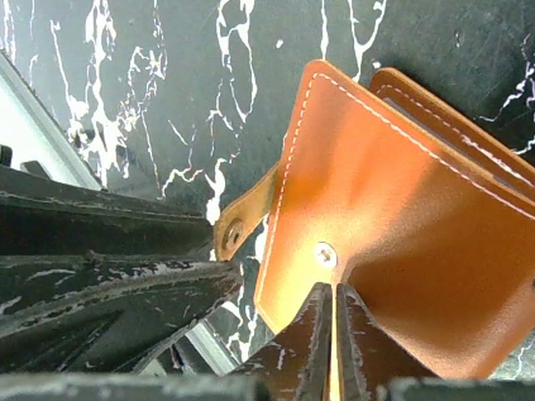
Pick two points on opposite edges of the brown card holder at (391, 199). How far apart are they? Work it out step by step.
True size ≈ 8.2 cm
Edge pixels: (281, 159), (524, 336)
Size in the image = √((524 − 281)² + (336 − 159)²) = 301 px
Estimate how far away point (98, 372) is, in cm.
11.3
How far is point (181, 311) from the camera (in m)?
0.122
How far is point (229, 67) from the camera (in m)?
0.177
